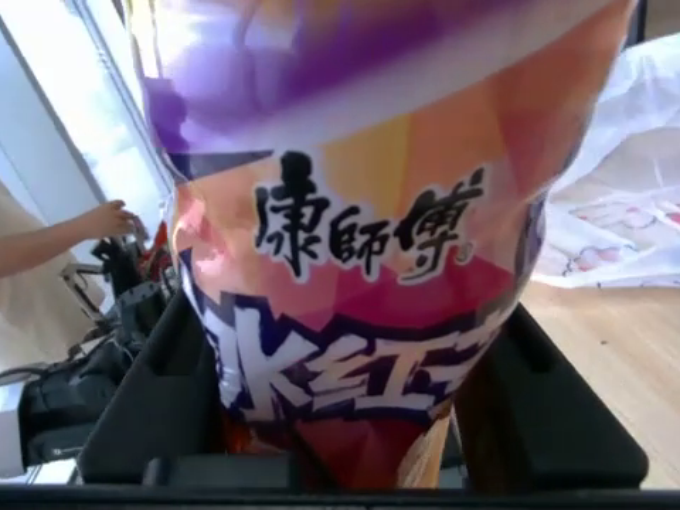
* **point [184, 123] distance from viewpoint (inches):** 2.1
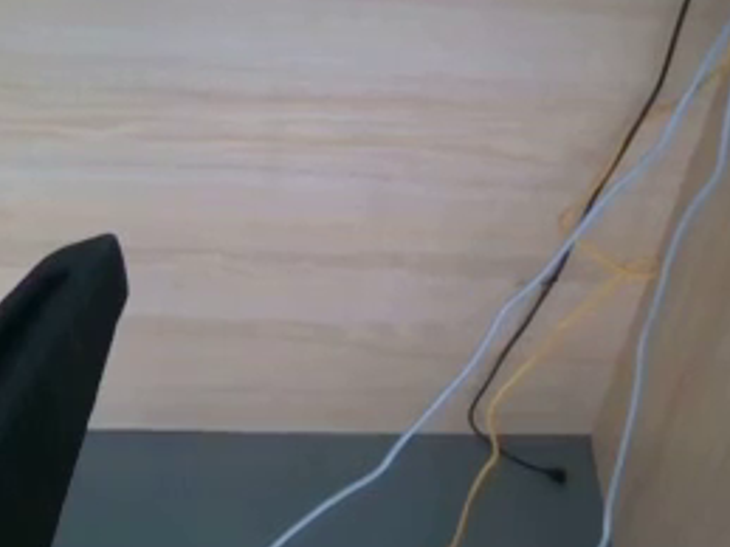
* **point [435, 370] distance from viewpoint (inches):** 45.6
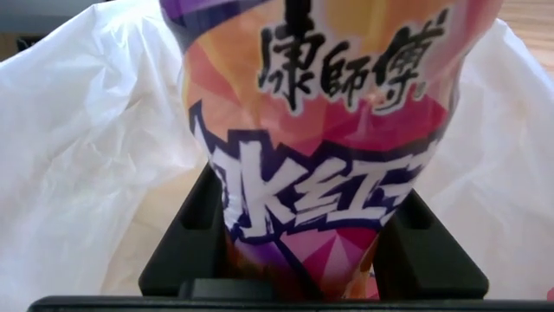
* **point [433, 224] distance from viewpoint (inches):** 3.2
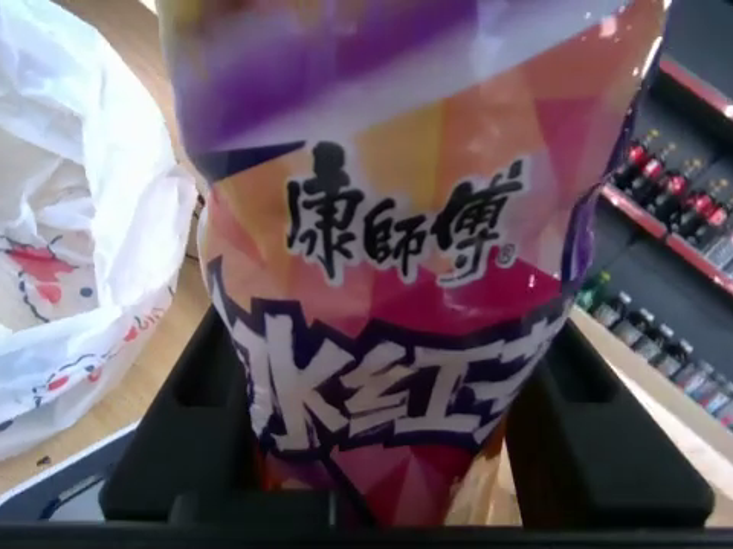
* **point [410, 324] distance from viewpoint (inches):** 2.4
